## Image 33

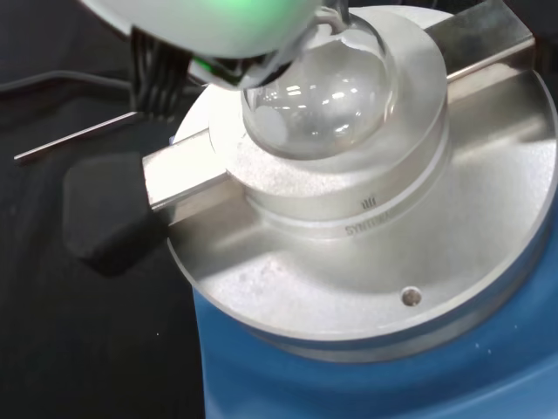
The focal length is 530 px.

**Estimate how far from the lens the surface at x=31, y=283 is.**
32.2 centimetres

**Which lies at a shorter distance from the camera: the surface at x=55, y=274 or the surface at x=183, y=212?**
the surface at x=183, y=212

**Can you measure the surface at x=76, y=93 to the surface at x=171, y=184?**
26.8 centimetres

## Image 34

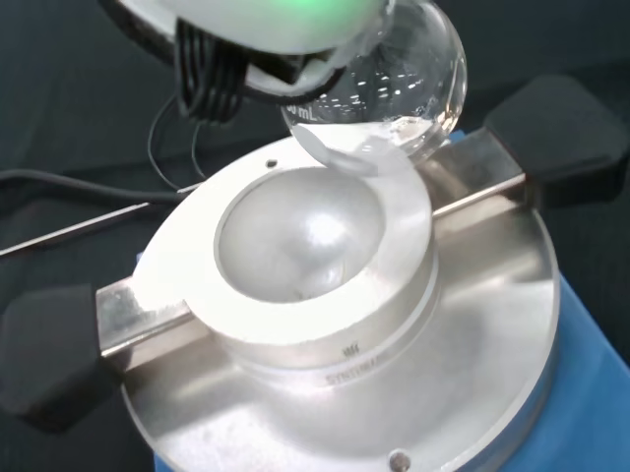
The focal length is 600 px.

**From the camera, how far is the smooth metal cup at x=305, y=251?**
19.2 centimetres

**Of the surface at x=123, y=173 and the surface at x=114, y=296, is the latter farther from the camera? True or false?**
false

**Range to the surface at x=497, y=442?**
16.0 centimetres

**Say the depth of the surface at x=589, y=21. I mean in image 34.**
38.3 centimetres

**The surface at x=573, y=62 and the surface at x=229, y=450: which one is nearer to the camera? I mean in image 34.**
the surface at x=229, y=450

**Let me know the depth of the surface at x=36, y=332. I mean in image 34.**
17.6 centimetres

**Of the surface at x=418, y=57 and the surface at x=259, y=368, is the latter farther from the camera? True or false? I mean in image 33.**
true

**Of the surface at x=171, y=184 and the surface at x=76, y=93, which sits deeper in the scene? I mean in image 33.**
the surface at x=76, y=93

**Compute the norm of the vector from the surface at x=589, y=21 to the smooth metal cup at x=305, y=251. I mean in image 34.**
29.5 centimetres

